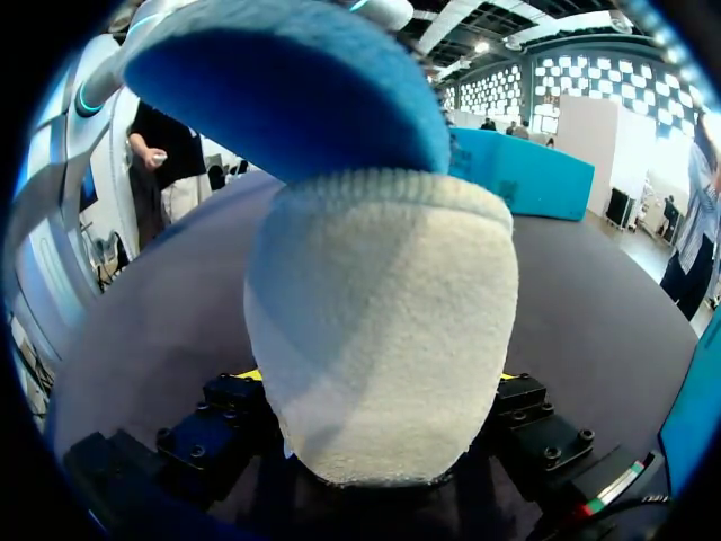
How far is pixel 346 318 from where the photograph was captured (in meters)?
0.048

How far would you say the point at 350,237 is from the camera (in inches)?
1.84

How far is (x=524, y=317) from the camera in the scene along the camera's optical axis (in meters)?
0.171

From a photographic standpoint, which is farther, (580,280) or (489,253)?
(580,280)

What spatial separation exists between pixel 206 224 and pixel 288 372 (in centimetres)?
42.7

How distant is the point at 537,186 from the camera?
33.8 centimetres

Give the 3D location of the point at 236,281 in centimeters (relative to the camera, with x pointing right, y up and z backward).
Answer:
(-14.2, -0.4, -21.1)

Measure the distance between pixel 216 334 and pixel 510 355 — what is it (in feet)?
0.730

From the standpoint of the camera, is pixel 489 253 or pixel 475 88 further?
pixel 475 88

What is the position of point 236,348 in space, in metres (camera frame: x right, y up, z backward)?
(-0.102, -0.052, -0.145)

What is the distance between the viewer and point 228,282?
0.210 m

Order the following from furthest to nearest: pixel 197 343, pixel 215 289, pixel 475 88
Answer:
pixel 475 88 > pixel 215 289 > pixel 197 343

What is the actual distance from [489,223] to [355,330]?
0.124ft

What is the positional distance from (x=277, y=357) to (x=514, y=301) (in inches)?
2.40

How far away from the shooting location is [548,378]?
0.121 m

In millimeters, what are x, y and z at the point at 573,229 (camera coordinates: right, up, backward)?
(398, 96, -347)

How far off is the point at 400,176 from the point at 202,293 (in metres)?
0.237

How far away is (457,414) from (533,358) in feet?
0.417

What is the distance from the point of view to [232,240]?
0.937ft

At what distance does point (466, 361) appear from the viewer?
0.051 m

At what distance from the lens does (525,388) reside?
0.065 m

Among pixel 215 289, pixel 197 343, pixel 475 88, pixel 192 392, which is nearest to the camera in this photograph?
pixel 192 392

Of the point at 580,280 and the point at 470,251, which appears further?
the point at 580,280
